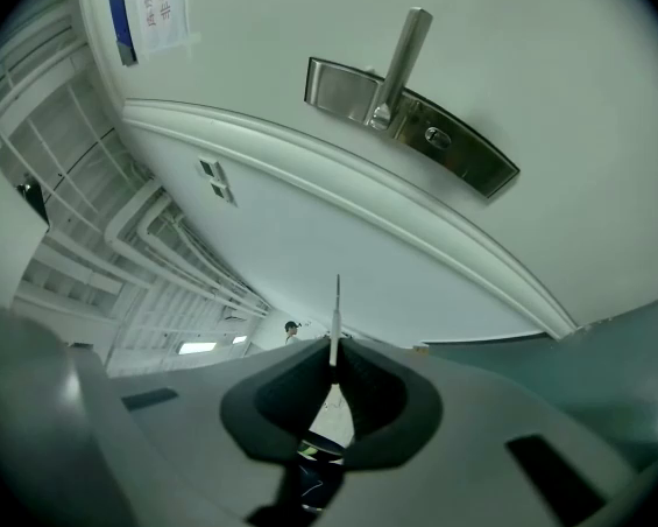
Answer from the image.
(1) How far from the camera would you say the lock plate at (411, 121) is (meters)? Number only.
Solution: 0.167
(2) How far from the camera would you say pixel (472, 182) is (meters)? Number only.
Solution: 0.194
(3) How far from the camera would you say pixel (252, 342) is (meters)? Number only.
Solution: 4.351
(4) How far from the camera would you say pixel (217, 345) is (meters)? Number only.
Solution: 2.981
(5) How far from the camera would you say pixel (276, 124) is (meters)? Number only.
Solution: 0.258
